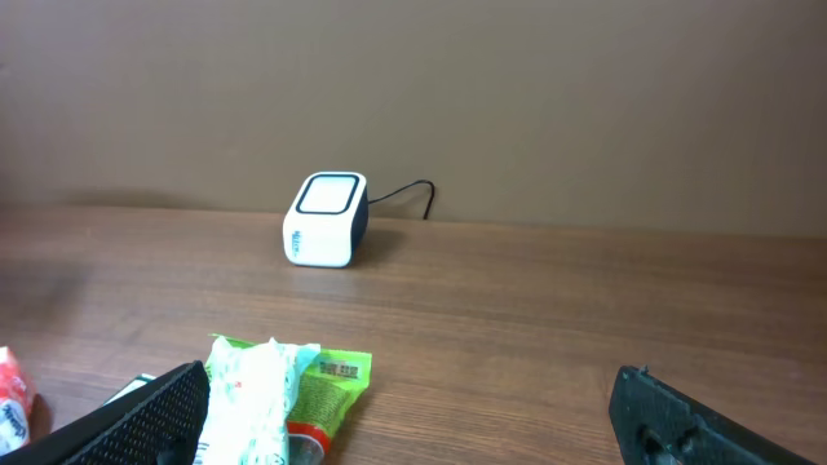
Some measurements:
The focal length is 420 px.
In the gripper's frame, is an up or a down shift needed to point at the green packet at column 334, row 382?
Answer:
down
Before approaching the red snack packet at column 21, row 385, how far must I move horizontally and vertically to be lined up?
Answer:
12 inches left, 7 inches down
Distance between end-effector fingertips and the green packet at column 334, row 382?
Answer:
10 inches
